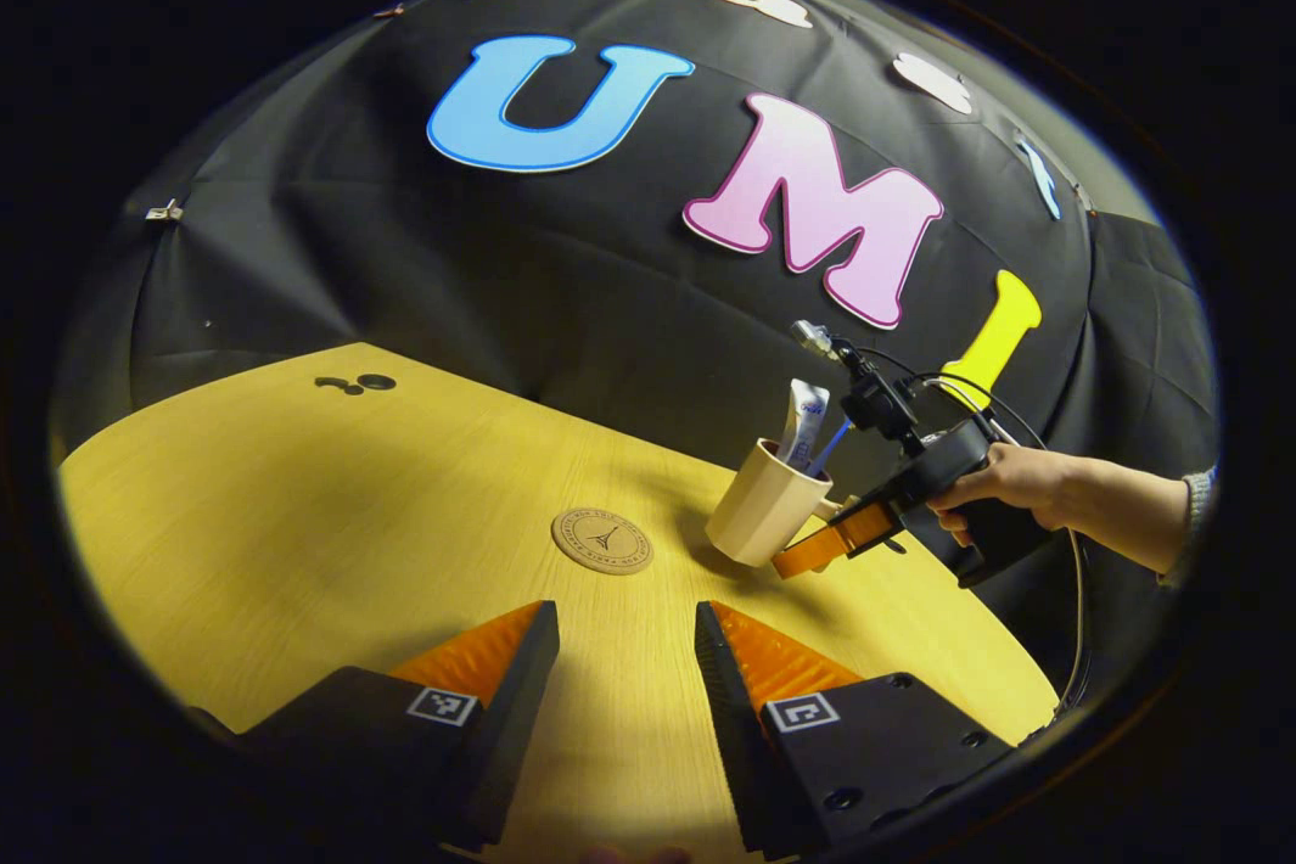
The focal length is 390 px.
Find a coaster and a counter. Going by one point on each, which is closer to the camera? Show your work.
Coaster: at (604, 543), depth ~ 31.5 cm
Counter: at (344, 499), depth ~ 22.7 cm
Compare the depths: 22.7 < 31.5
Closer to the camera: counter
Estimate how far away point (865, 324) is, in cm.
46.4
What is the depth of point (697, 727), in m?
0.162
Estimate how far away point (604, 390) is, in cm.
54.9
